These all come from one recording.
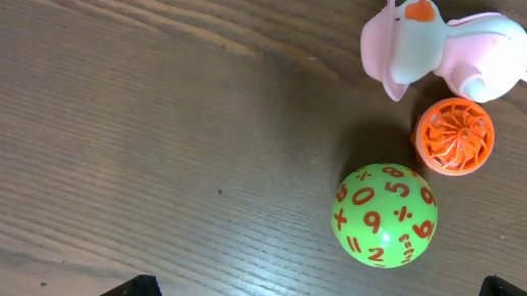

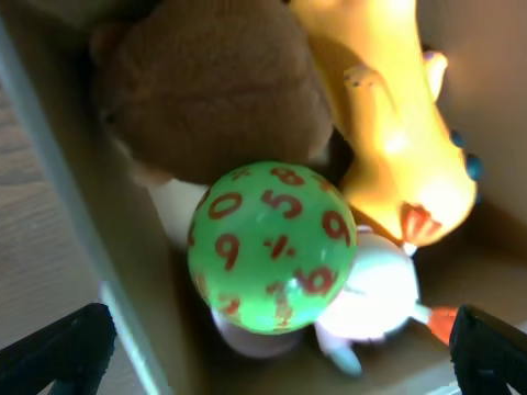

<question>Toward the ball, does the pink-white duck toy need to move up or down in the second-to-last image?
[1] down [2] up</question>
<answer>1</answer>
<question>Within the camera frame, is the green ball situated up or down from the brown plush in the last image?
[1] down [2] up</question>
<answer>1</answer>
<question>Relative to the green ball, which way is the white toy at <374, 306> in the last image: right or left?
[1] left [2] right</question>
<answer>2</answer>
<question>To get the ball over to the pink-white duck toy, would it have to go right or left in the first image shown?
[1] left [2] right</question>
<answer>2</answer>
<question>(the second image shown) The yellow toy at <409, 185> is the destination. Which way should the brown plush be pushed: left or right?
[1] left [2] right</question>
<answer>2</answer>
